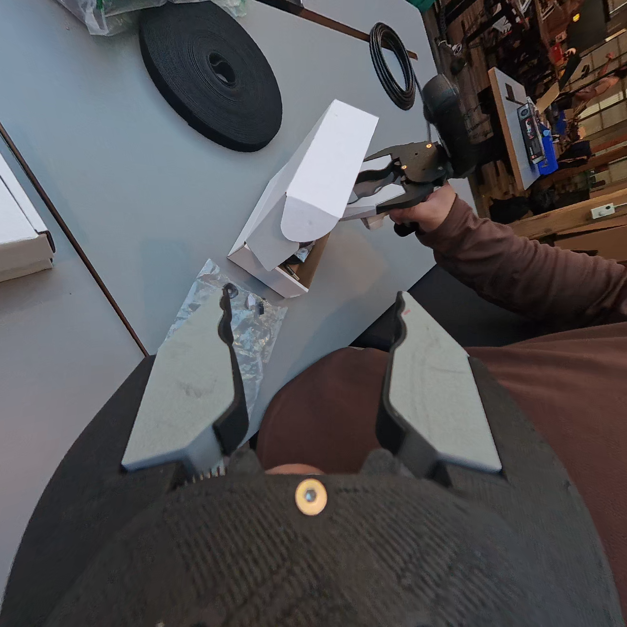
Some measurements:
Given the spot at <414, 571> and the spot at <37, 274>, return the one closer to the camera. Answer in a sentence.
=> The spot at <414, 571> is nearer the lens.
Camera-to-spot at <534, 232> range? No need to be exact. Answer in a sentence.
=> Its depth is about 250 centimeters.
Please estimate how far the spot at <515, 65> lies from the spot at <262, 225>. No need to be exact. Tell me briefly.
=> ~705 centimeters
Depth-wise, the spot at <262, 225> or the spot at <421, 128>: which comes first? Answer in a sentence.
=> It looks like the spot at <262, 225> is nearer.
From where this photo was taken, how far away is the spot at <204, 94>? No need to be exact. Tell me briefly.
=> 33 centimeters, roughly.
